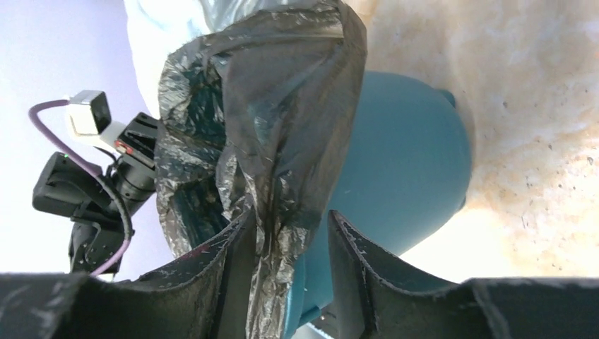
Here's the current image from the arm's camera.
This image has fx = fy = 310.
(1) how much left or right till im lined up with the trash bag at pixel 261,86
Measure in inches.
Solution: left by 0.7 in
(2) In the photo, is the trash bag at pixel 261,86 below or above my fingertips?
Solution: above
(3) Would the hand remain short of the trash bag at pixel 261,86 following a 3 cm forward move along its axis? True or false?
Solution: true
